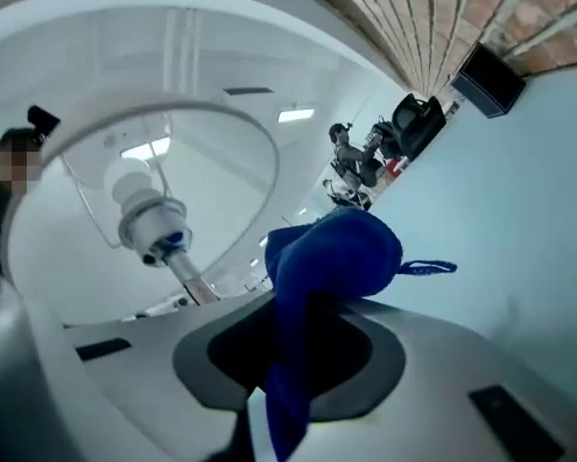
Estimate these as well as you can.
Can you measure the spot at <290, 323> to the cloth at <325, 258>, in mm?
42

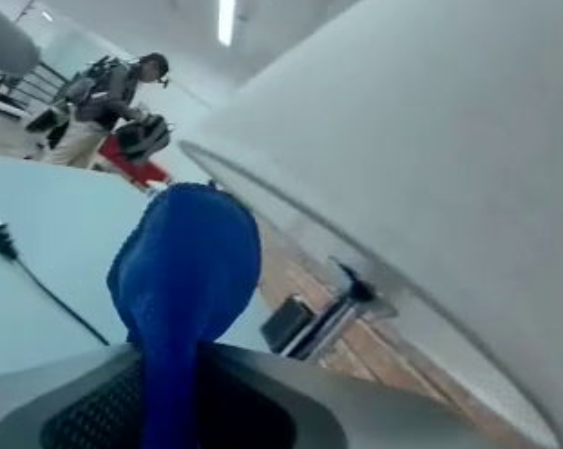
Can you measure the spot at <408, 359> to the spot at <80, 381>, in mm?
535

